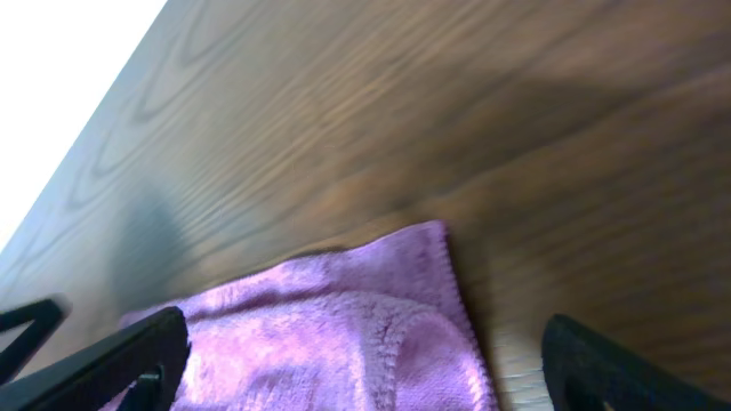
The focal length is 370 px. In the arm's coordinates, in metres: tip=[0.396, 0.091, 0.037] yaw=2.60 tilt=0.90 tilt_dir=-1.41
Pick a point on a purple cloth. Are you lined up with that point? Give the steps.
Purple cloth: pixel (334, 332)
Going straight down, the gripper lands at: (443, 325)
Error right in the image ≈ -0.051 m
Error up in the image ≈ -0.006 m
Image right, in the arm's axes = (cos(yaw), sin(yaw)) = (cos(2.60), sin(2.60)) = (-0.857, 0.516)
Image up, in the arm's axes = (-sin(yaw), cos(yaw)) = (-0.516, -0.857)
Move = error right · image right + error up · image up = -0.051 · (-0.857, 0.516) + (-0.006) · (-0.516, -0.857) = (0.047, -0.021) m
New position = tip + move = (0.396, 0.091) + (0.047, -0.021) = (0.443, 0.070) m
Length of the move = √(0.047² + (-0.021)²) = 0.051 m
Lined up (within 0.02 m)? 0.051 ≥ 0.02, so no
